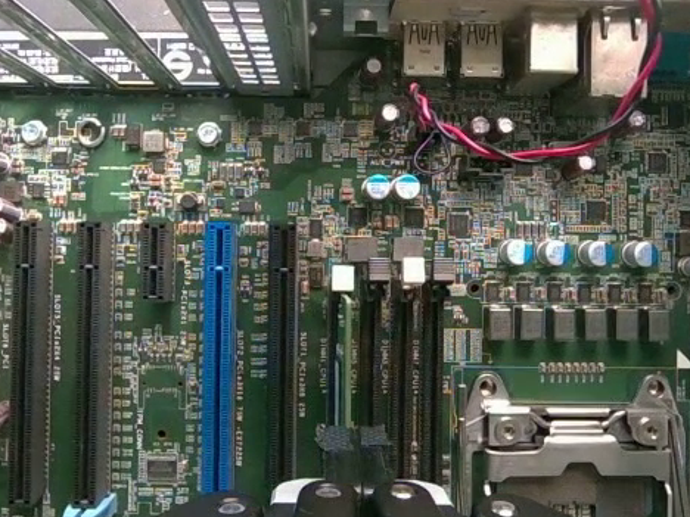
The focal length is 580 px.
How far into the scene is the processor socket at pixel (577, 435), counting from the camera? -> 19.1 centimetres
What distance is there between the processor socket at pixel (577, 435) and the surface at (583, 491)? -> 2.0 centimetres
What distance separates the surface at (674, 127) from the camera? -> 19.6 centimetres
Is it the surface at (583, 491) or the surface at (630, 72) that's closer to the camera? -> the surface at (630, 72)
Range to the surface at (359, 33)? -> 16.8 centimetres
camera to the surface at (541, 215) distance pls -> 19.5 centimetres
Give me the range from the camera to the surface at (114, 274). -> 19.0 centimetres
